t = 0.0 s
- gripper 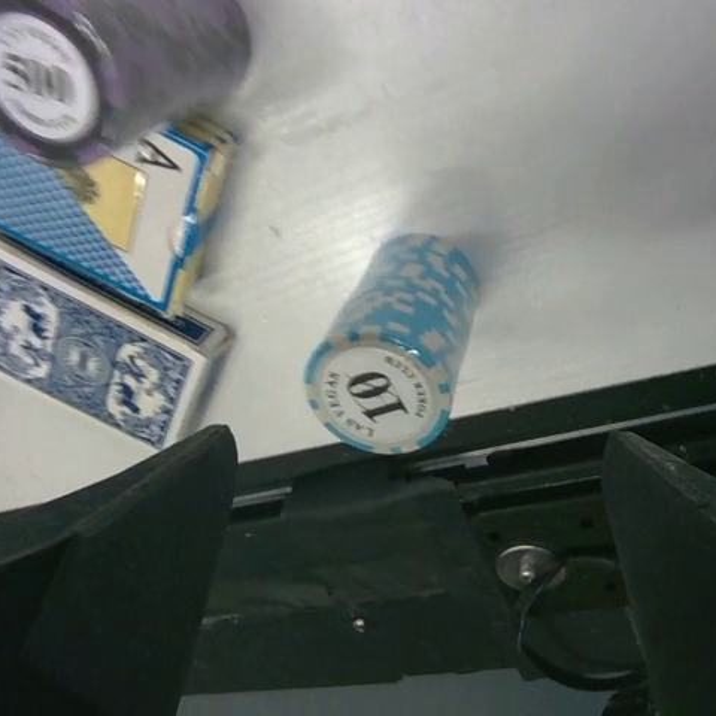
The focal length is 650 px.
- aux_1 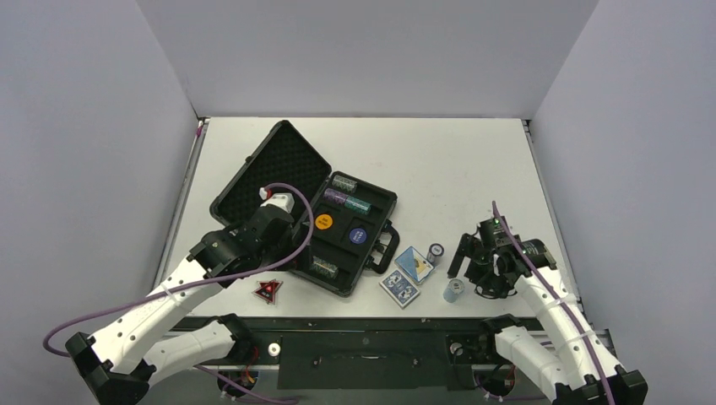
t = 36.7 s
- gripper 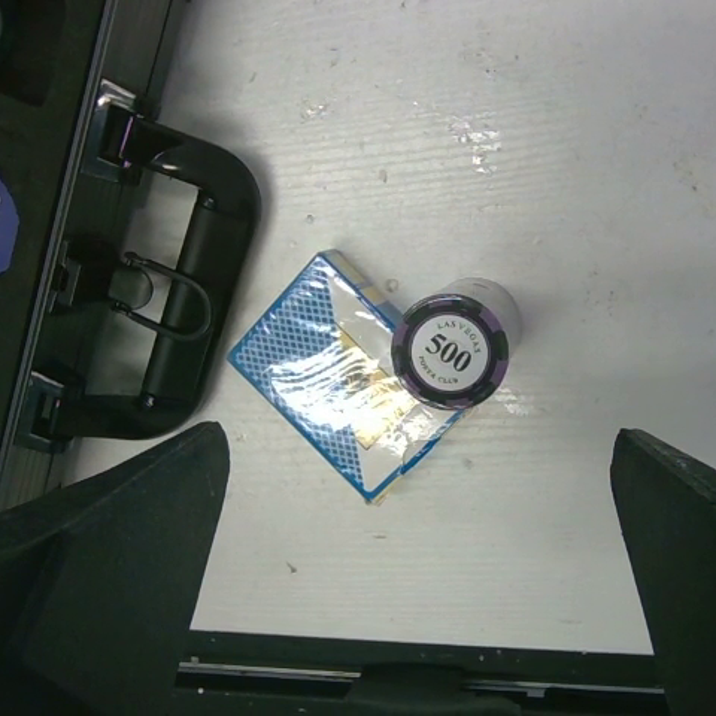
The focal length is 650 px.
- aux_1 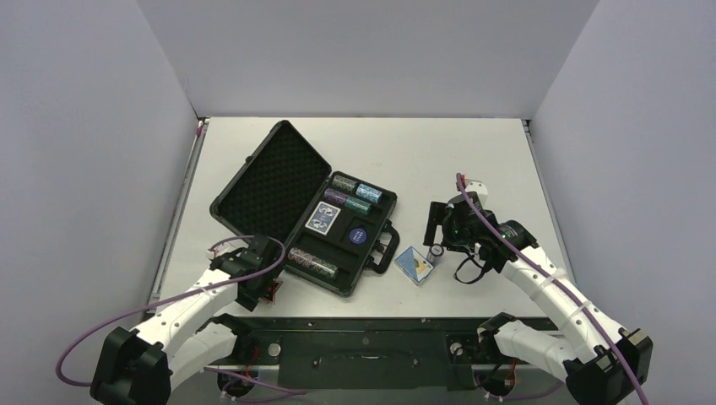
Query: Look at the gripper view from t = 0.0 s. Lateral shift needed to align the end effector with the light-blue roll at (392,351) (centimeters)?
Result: left by 0.6
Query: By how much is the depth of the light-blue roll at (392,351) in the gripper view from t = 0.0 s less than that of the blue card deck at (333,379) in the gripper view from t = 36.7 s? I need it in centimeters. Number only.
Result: 11.2
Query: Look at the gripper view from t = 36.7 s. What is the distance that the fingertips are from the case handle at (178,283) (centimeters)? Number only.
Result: 17.2
